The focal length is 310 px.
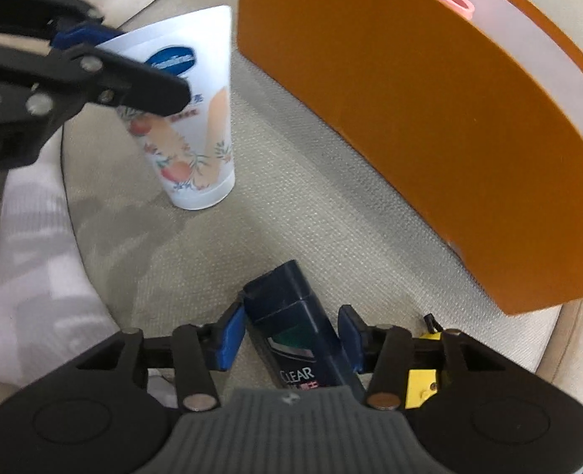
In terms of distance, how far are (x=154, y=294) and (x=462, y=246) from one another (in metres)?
0.18

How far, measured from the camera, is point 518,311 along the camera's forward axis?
0.16 meters

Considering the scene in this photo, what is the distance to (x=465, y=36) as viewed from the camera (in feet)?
0.28

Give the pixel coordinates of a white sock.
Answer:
(34, 290)

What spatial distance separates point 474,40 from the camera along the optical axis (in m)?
0.09

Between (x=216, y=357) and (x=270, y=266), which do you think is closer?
(x=216, y=357)

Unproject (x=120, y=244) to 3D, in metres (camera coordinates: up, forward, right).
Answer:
(-0.005, 0.162, -0.100)

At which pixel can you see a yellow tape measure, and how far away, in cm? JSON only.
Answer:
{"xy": [422, 386], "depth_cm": 14.2}

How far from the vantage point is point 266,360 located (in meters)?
0.14

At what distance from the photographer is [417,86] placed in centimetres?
12.2

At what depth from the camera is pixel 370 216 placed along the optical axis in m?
0.18

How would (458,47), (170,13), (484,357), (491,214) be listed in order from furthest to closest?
(170,13) → (491,214) → (458,47) → (484,357)

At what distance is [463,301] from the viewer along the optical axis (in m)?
0.17

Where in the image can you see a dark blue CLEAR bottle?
[294, 324]

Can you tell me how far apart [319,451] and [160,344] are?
58 mm

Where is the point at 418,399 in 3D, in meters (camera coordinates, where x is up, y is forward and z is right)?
(-0.088, 0.141, 0.067)

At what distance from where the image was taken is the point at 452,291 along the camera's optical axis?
0.17m

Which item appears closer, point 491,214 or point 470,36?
point 470,36

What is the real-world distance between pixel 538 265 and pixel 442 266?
0.203ft

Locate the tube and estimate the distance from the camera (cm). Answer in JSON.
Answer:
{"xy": [189, 131], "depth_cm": 11.9}

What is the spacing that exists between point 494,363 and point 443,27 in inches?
4.68
